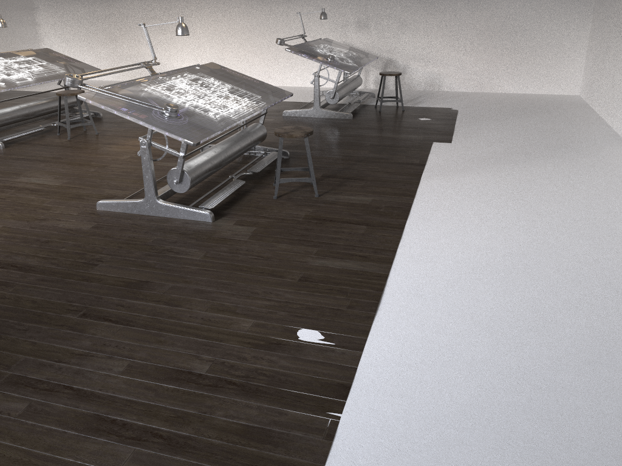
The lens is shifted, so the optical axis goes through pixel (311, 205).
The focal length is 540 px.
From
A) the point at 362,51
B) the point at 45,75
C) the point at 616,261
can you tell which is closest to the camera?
the point at 616,261

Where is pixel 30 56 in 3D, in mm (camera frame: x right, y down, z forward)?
(-3655, -1934, 7013)

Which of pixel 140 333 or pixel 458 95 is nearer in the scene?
pixel 140 333

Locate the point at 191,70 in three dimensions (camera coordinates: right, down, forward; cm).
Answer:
(-111, -125, 499)

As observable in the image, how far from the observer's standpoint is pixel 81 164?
531cm

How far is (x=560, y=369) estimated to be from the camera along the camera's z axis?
7.55 ft

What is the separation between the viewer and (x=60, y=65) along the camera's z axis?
23.1 feet

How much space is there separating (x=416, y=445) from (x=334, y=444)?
0.95 feet

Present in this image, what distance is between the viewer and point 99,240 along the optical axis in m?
3.61

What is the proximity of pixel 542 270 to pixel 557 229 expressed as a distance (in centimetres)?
68

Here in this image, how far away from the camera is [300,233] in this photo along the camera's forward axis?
12.0 ft

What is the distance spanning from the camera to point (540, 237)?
11.7 ft

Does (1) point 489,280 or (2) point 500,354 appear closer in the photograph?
(2) point 500,354

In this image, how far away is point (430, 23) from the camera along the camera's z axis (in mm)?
8926

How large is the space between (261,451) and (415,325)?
1035mm

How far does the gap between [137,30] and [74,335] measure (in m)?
9.15

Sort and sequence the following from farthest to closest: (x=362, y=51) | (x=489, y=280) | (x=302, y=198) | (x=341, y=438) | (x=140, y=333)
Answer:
(x=362, y=51), (x=302, y=198), (x=489, y=280), (x=140, y=333), (x=341, y=438)

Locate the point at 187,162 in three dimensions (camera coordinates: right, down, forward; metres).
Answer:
(-0.93, -0.32, 4.03)

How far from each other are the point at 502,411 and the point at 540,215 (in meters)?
2.20

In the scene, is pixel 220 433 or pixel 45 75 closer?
pixel 220 433

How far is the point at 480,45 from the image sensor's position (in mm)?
8829

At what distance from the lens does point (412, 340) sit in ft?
8.25

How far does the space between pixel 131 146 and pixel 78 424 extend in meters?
4.33
